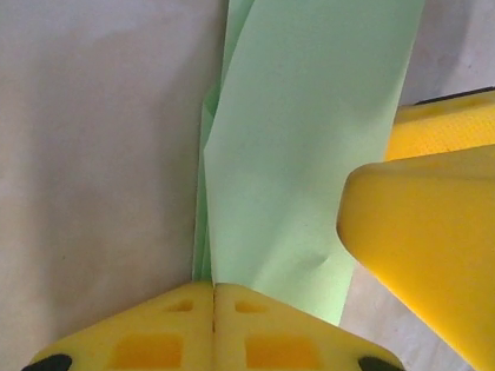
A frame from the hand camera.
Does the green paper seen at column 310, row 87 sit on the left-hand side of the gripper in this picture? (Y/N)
N
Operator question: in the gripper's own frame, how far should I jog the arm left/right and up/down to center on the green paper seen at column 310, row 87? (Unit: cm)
2.1 cm right, 3.7 cm up
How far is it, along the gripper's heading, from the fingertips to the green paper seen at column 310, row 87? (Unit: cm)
2.8 cm
